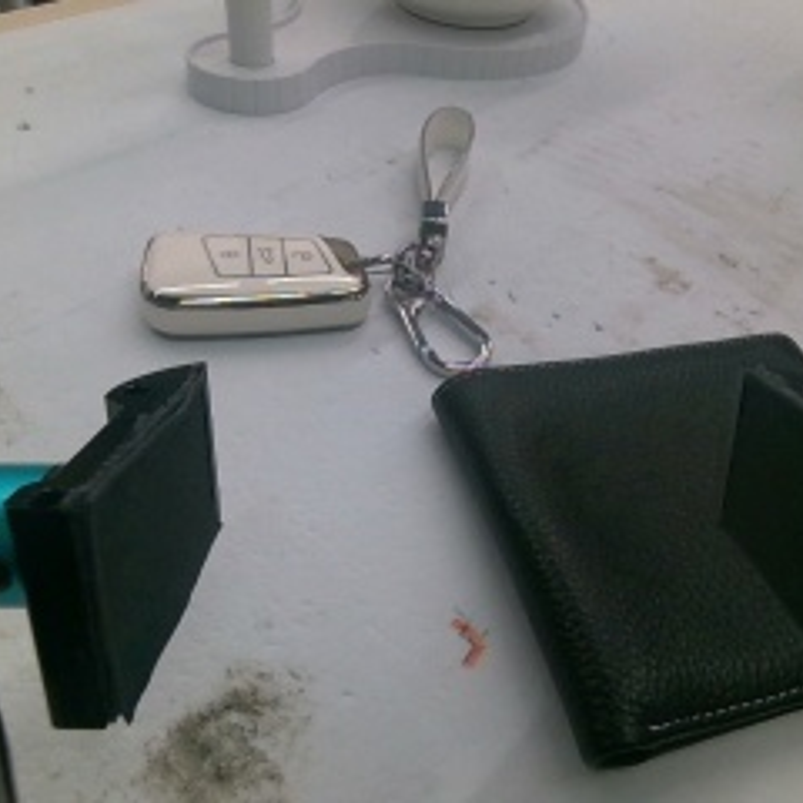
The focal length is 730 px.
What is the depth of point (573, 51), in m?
0.40
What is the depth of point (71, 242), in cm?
24.3
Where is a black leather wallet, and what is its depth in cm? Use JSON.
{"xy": [590, 439], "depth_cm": 18.5}
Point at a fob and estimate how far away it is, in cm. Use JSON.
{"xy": [225, 282], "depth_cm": 21.2}
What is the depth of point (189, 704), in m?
0.14
